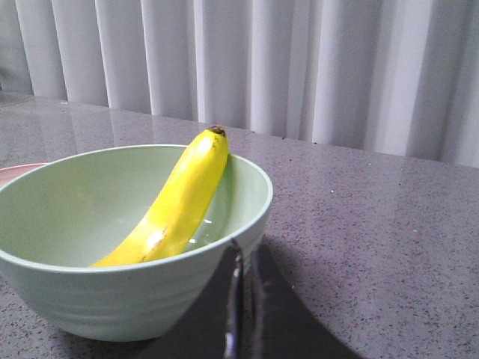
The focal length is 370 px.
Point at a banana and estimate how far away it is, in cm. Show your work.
Position in the image: (180, 203)
Opposite edges: (156, 197), (197, 229)
Size in the image = sqrt((197 - 156)**2 + (229 - 197)**2) = 52 px
Physical size ~ 4.3 cm
Depth = focal length * physical size / size in the image = 370 * 4.3 / 52 = 30.6 cm
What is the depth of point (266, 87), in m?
0.72
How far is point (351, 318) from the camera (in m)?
0.28
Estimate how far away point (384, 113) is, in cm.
63.3
